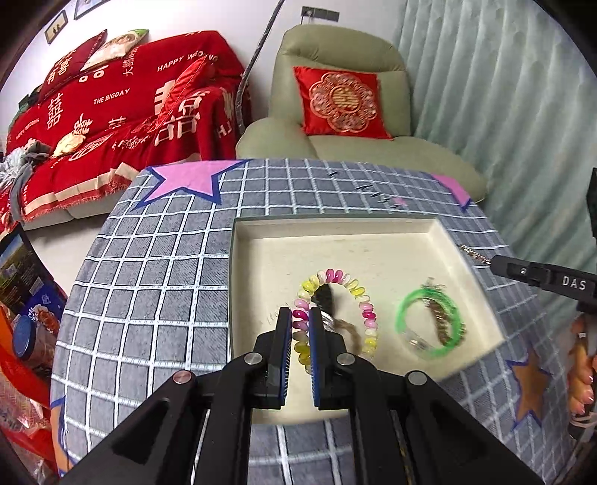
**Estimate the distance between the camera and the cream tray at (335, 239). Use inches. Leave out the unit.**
11

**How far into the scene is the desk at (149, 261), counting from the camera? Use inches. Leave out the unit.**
9

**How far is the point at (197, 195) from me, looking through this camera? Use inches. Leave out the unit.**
13

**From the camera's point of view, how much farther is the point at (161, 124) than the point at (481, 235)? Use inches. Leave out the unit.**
11

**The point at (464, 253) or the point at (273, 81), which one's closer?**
point at (464, 253)

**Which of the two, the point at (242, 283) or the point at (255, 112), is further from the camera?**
point at (255, 112)

